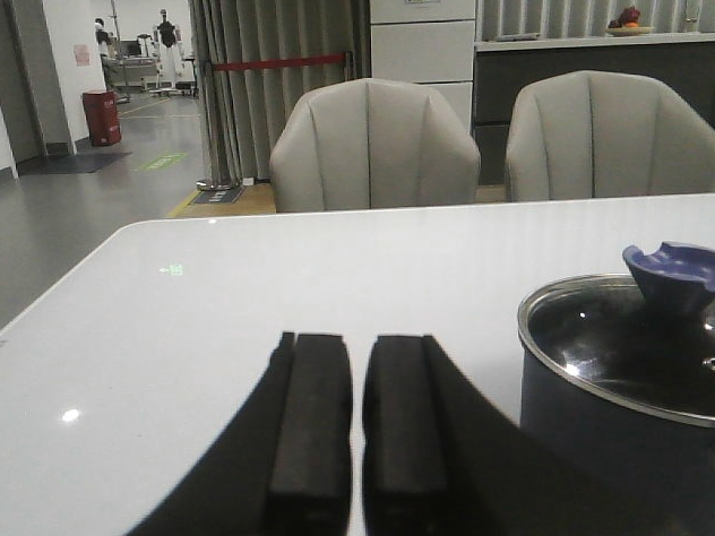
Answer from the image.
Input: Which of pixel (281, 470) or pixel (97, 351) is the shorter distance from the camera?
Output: pixel (281, 470)
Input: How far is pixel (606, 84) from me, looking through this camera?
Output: 124.3 cm
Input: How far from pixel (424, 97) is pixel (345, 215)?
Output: 51.2 cm
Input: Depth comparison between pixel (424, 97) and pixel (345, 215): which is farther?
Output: pixel (424, 97)
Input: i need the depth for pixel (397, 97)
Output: 124.7 cm
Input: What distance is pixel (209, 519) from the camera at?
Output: 6.4 cm
